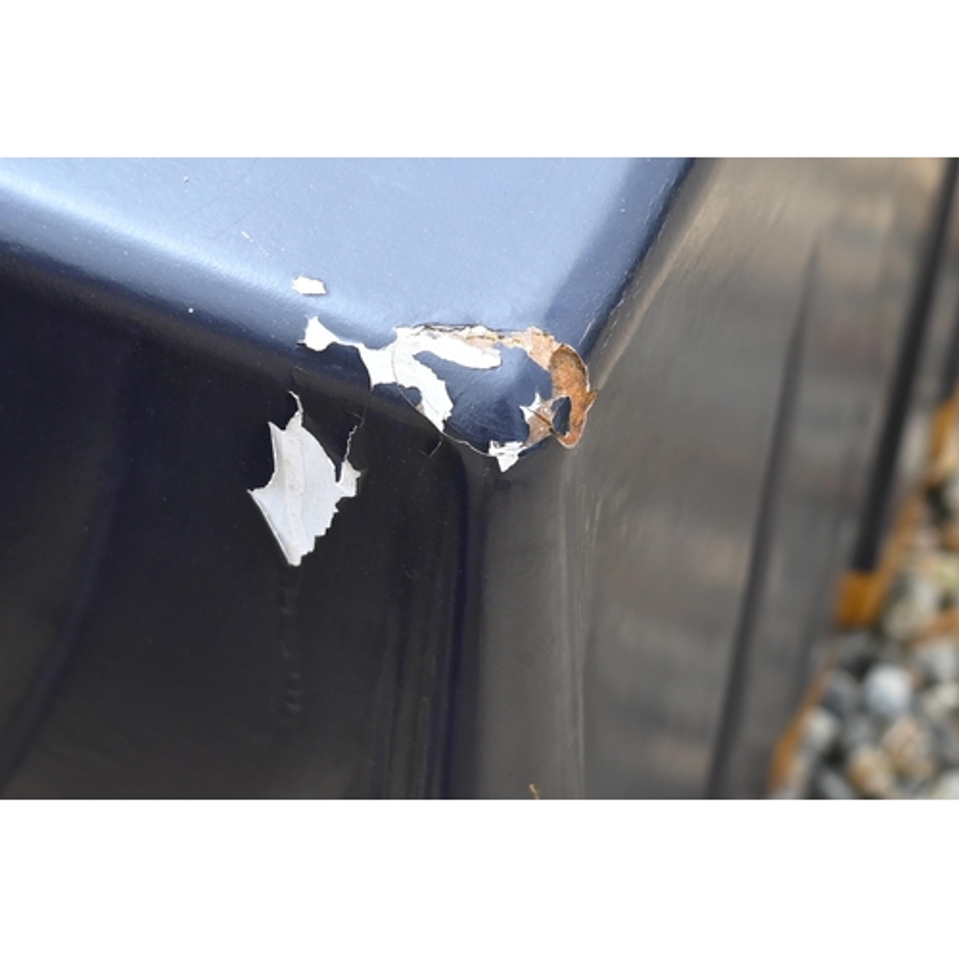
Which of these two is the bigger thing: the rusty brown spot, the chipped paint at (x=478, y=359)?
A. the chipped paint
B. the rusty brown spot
A. the chipped paint

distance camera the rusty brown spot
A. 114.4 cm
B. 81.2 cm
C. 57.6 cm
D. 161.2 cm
C. 57.6 cm

